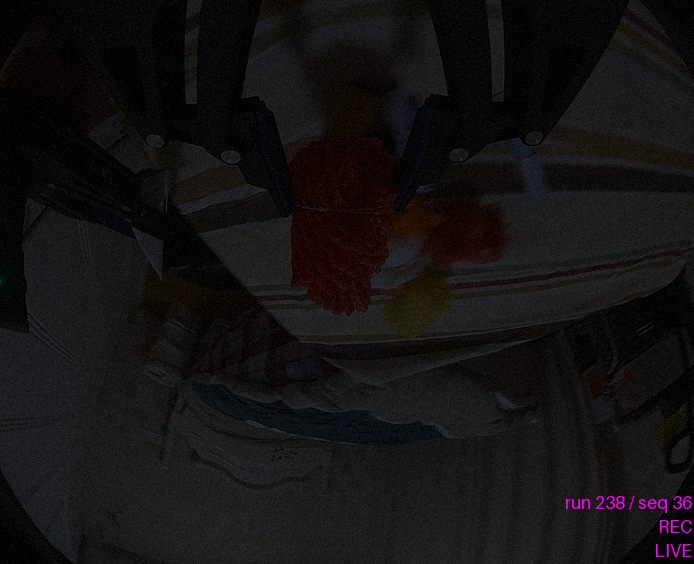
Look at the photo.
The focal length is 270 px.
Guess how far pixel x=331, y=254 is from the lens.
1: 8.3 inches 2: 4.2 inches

2

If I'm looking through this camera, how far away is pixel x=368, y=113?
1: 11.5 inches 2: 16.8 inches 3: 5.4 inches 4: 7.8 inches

3

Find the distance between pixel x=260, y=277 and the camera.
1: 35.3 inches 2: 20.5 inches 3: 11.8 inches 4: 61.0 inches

3

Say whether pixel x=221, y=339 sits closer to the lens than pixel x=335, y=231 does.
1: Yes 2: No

2

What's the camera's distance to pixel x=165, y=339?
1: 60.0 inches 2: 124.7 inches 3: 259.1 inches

1

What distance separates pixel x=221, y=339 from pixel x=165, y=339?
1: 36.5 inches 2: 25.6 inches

2

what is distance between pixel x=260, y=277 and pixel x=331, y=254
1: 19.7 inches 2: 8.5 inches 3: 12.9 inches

2

